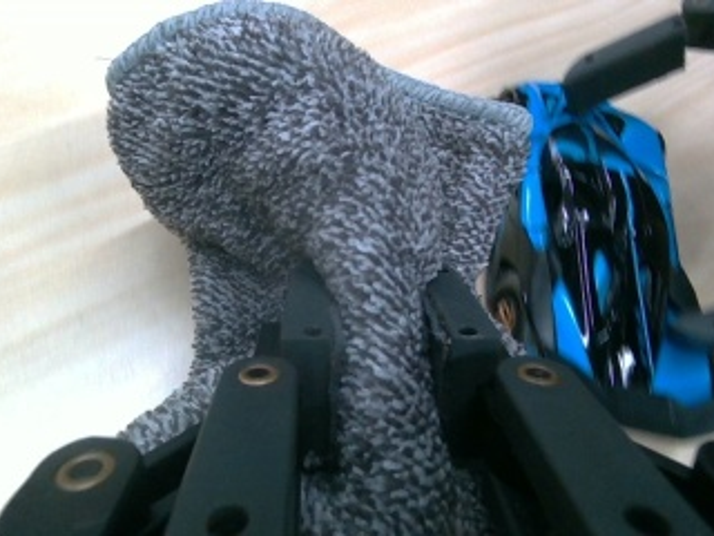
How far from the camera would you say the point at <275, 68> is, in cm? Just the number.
8.5
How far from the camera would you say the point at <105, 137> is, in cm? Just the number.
16.7
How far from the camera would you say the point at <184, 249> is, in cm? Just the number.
15.7
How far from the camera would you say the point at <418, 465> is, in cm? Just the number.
7.2
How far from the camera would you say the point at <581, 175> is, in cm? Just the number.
17.2
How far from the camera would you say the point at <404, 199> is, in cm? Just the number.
8.7
